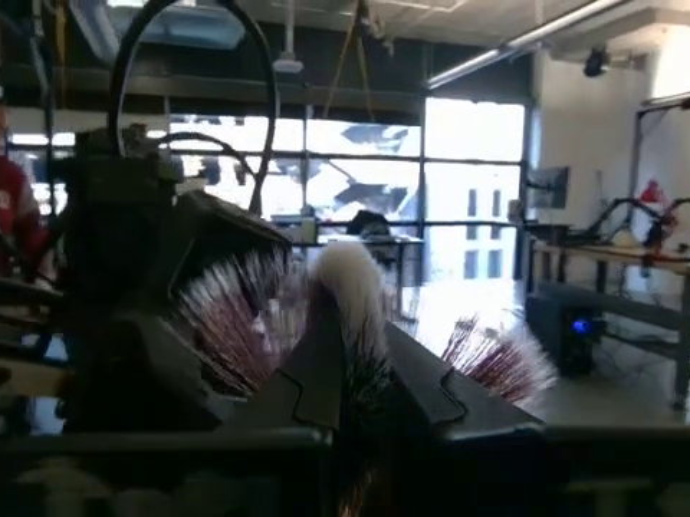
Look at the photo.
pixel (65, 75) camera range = 140 in
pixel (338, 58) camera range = 180 in
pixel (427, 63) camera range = 186 in
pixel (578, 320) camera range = 124 in
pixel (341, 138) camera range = 181 in
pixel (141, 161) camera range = 9 in
